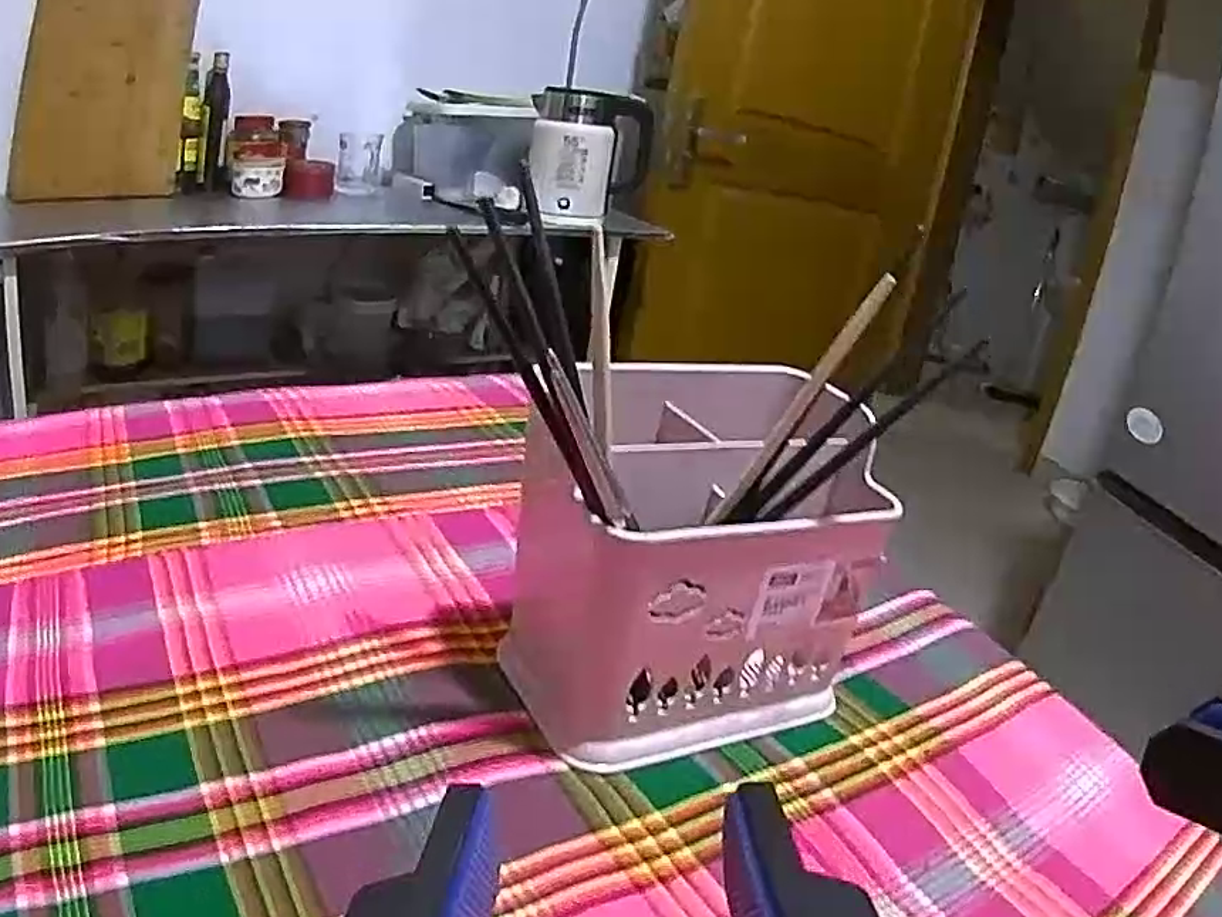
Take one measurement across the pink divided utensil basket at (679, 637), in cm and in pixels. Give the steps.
Actual size ≈ 18.0 cm
Opposite edges: (679, 754), (727, 367)
Size in pixels = √((727 - 679)² + (754 - 367)²) = 390 px
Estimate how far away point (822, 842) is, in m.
0.341
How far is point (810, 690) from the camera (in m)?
0.408
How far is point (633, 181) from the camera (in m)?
1.406
